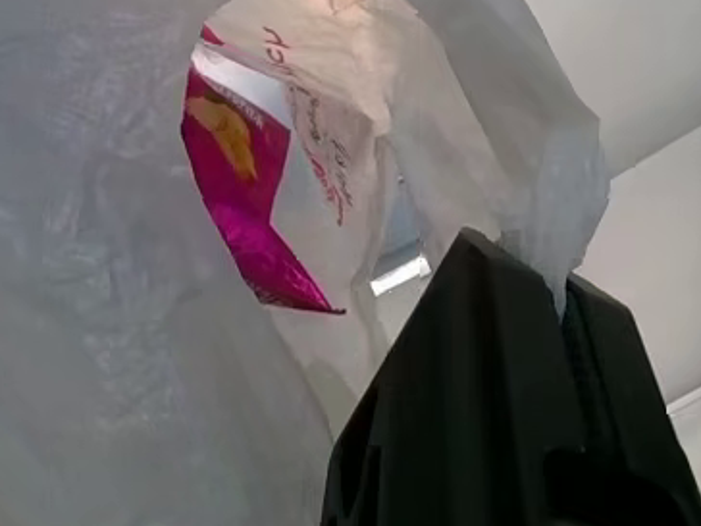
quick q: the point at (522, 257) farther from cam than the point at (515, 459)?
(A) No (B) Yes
(B) Yes
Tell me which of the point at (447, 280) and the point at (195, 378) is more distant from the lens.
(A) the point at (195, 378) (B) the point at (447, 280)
(A) the point at (195, 378)
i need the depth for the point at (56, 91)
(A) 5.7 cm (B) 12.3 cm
(B) 12.3 cm
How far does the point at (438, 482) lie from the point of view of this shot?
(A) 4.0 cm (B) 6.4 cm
(B) 6.4 cm
